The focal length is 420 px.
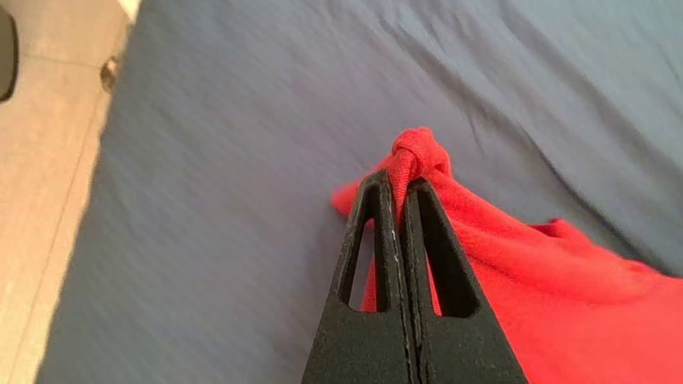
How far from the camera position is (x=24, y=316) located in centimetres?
66.2

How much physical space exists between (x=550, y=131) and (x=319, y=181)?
0.181 metres

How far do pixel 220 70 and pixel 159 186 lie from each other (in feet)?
0.286

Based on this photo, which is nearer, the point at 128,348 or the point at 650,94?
the point at 128,348

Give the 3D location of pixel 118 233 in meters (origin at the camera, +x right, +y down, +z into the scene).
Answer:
(-0.130, 0.024, 0.249)

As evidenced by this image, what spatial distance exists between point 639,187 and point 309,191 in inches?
9.93

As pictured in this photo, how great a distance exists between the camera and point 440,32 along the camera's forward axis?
321mm

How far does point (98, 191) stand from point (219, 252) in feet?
0.295

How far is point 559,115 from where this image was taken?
31.8cm

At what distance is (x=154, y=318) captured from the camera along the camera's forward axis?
230 millimetres

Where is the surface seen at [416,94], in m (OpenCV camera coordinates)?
(0.054, -0.069, 0.301)

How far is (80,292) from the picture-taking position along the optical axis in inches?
9.54

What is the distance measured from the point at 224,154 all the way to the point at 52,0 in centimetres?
81.0

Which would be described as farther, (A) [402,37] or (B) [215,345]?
(A) [402,37]

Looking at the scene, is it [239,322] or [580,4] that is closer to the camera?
[239,322]

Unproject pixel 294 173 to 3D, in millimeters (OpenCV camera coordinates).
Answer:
(-29, -11, 265)

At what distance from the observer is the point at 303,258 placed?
248 millimetres

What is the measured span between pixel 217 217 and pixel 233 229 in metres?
0.012

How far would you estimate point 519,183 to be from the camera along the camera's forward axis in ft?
0.967

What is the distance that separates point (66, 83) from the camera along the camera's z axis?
782 millimetres

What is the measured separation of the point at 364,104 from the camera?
29.0cm
